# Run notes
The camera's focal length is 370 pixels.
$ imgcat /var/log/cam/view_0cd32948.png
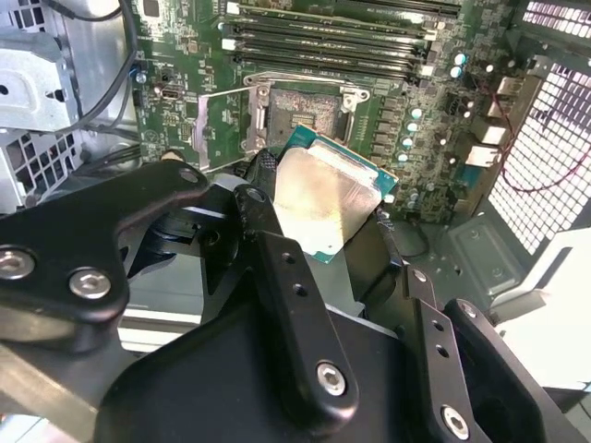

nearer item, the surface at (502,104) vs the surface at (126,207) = The surface at (126,207)
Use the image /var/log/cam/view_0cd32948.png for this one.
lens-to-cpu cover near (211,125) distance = 31.7 cm
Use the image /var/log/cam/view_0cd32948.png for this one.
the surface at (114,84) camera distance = 25.9 cm
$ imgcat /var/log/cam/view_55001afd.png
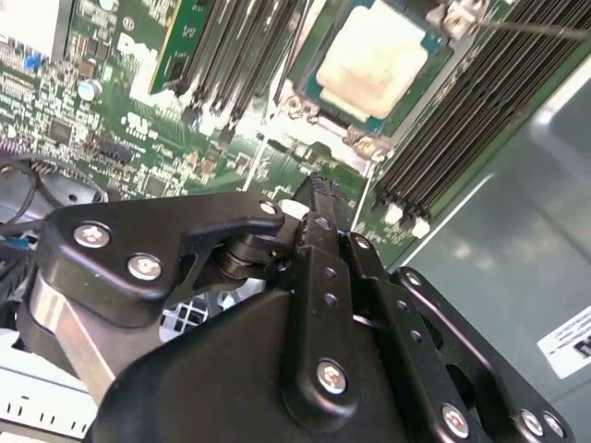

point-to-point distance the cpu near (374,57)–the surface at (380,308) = 12.8 cm
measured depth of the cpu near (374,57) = 17.2 cm
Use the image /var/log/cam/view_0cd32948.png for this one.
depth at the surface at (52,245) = 6.3 cm
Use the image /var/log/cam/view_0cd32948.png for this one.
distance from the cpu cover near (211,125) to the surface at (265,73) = 6.6 cm
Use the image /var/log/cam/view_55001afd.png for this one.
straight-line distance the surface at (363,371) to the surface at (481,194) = 16.6 cm
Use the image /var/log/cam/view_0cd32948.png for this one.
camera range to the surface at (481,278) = 26.8 cm
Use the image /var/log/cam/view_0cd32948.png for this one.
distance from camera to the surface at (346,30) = 27.0 cm
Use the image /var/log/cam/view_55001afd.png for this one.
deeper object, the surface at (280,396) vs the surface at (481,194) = The surface at (481,194)
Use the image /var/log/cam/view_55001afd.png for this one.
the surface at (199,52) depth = 17.6 cm
